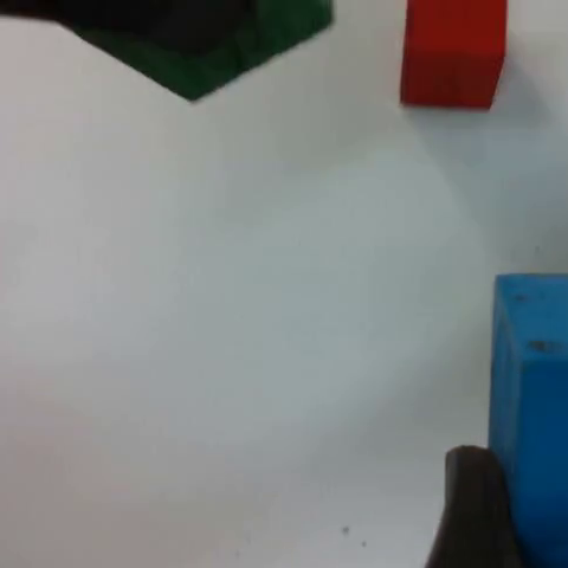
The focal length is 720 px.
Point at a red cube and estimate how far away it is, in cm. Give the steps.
Position in the image: (453, 56)
Opposite edges: (405, 50), (505, 55)
Size in the image = √((505 - 405)² + (55 - 50)²) = 100 px
True size ≈ 4.7 cm
Distance from the camera = focal length × true size / size in the image = 720 × 4.7 / 100 = 33.8 cm
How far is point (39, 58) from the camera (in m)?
0.390
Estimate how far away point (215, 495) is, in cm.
33.4
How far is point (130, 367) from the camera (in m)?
0.349
